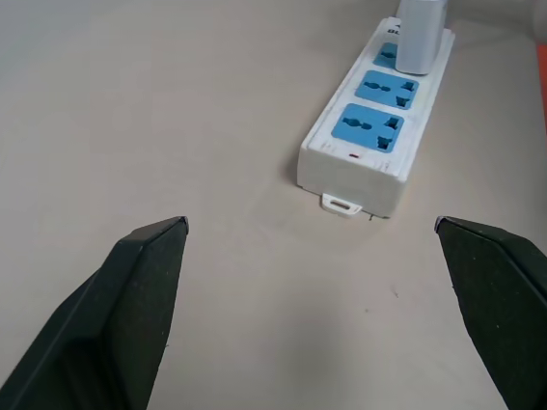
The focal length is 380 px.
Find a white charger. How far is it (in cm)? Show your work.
Pixel: (422, 12)
Endpoints: (400, 20), (443, 28)
Apparent size = sqrt((443 - 400)**2 + (28 - 20)**2) = 44 px
Actual size ~ 2.6 cm
Distance = focal length * actual size / apparent size = 380 * 2.6 / 44 = 22.5 cm
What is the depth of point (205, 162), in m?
0.222
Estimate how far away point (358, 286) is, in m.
0.177
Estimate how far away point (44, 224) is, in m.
0.192
